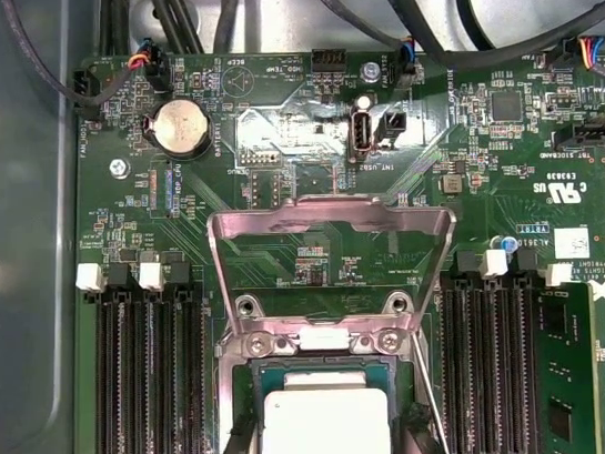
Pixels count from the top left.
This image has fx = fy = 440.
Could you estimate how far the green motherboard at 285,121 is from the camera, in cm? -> 16.8 centimetres.
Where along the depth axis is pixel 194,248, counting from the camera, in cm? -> 16.3 centimetres.
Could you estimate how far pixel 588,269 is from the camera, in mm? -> 163 millimetres.
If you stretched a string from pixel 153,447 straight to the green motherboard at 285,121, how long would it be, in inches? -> 5.1 inches.
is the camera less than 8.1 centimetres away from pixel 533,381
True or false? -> False.
